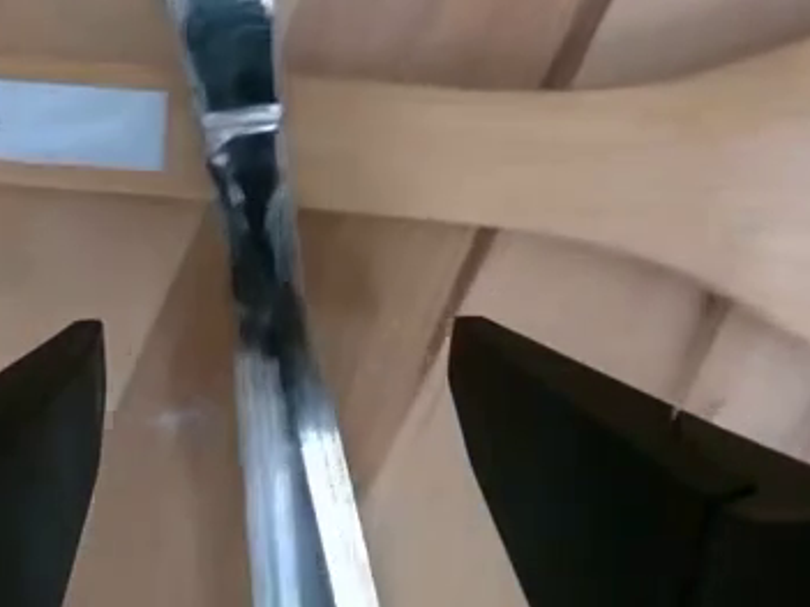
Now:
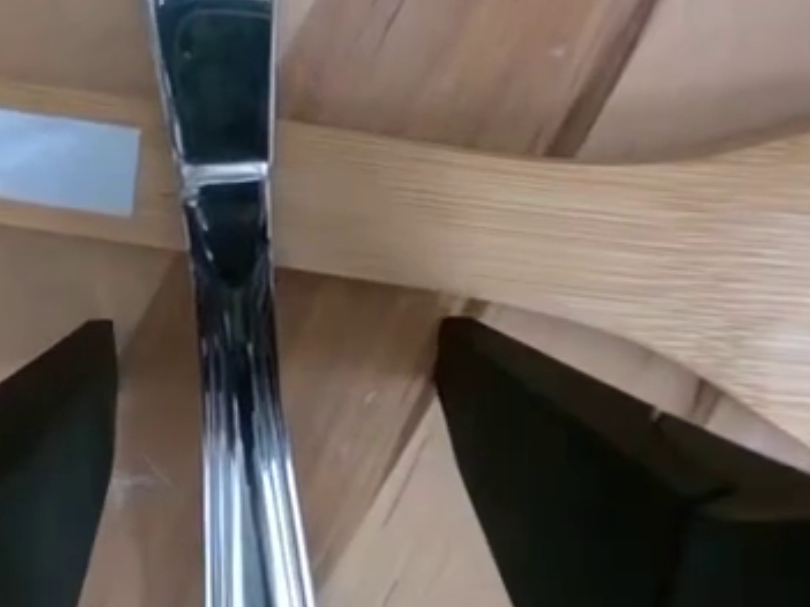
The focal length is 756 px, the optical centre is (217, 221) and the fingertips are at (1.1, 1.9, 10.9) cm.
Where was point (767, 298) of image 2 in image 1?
[764, 205]
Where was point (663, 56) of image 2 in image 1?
out of view
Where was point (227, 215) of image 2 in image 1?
[248, 168]
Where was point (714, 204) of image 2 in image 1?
[704, 120]
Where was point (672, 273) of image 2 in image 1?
[670, 188]
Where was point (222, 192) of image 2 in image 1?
[242, 147]
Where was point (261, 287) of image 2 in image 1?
[285, 238]
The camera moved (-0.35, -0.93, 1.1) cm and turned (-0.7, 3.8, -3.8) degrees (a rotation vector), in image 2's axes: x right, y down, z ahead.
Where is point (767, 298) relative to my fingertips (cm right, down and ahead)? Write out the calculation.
In image 1: (764, 205)
Lens distortion: small
With the camera's turn undone = (764, 205) rotated by (0.7, -3.8, 3.8) degrees = (691, 230)
Shift in x = 691 − 767 = -76 px
Pixels from centre = 691 − 217 = 474 px
Depth = (focal length × move right − pixels from centre × move ahead) ÷ shift = (756 × (-0.35) − 474 × 1.1) ÷ (-76) = (-264.6 − 521.4) ÷ (-76) = -786 ÷ (-76) = 10.3 cm
Right of the camera = (x − centre x) × depth ÷ focal length = (767 − 217) × 10.3 ÷ 756 = 7.5 cm
Down from the camera = (y − centre y) × depth ÷ focal length = (298 − 221) × 10.3 ÷ 756 = 1.0 cm
Offset = (right, down, depth) − fingertips = (7.5, 1.0, 10.3) − (1.1, 1.9, 10.9) = (6.4, -0.9, -0.6) cm
Would closing now pinch that exact spot? no
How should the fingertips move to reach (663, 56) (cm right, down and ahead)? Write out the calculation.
In image 1: out of view, so can't triangulate
Depth by eye ≈ 10.8 cm
Right of the camera = (x − centre x) × depth ÷ focal length = (663 − 217) × 10.8 ÷ 756 = 6.4 cm
Down from the camera = (y − centre y) × depth ÷ focal length = (56 − 221) × 10.8 ÷ 756 = -2.4 cm
Offset = (right, down, depth) − fingertips = (6.4, -2.4, 10.8) − (1.1, 1.9, 10.9) = (5.3, -4.3, -0.1) cm
Would closing now pinch that exact spot? no
